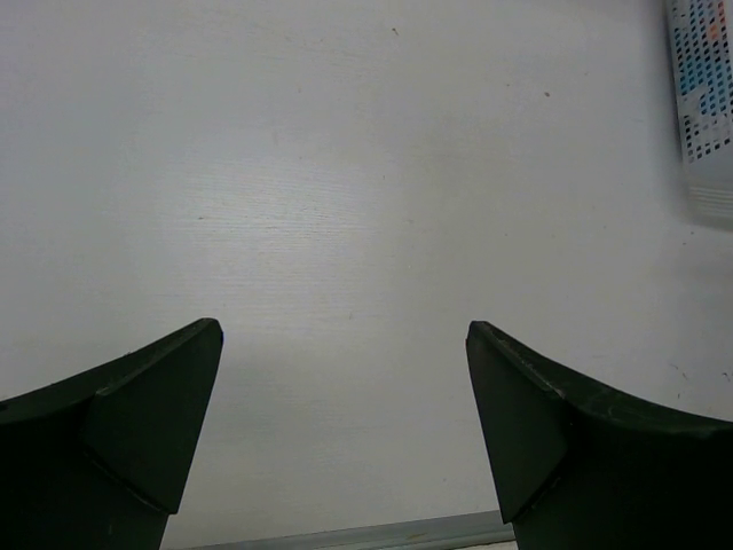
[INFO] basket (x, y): (x=704, y=92)
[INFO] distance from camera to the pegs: not found
